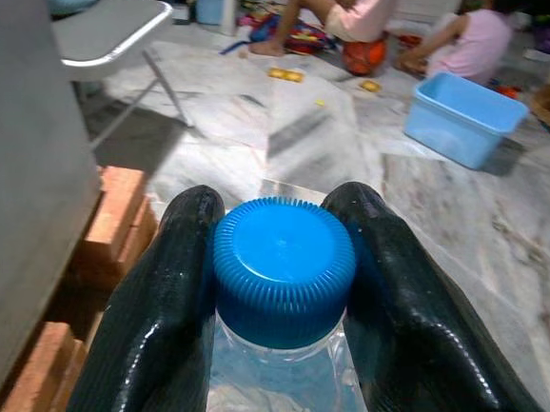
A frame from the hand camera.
I need the width of the blue cap.
26 millimetres
